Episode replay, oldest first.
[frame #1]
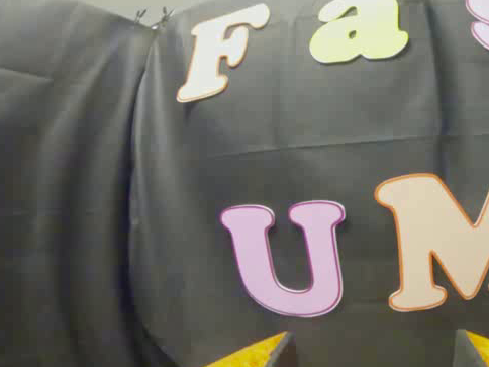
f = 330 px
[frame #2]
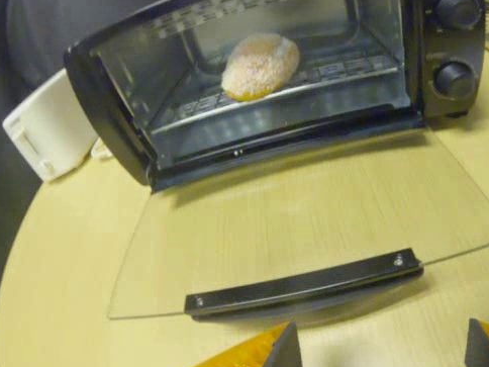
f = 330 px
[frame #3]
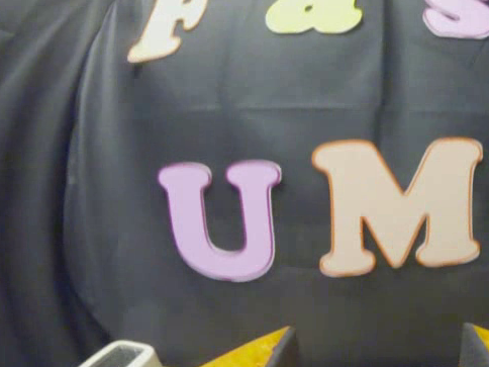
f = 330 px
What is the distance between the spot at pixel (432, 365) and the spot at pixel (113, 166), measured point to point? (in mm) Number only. 997
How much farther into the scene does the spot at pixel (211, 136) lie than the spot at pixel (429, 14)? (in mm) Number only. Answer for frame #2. 123
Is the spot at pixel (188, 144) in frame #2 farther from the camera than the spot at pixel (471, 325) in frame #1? no
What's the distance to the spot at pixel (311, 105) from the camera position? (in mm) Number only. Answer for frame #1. 710
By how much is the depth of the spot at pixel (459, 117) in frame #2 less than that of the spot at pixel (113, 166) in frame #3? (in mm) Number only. 573
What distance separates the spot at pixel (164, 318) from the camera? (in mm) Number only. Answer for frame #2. 229
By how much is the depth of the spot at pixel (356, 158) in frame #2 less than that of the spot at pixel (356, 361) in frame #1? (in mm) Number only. 318
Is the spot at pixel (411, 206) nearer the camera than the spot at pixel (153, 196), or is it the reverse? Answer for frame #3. spot at pixel (411, 206)
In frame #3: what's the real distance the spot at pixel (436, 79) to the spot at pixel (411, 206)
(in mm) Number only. 331
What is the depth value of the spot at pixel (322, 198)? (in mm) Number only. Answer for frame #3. 664
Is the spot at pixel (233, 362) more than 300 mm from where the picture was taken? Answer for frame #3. no
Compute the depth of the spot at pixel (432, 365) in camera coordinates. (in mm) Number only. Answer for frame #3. 592
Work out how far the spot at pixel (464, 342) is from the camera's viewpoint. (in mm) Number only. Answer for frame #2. 137
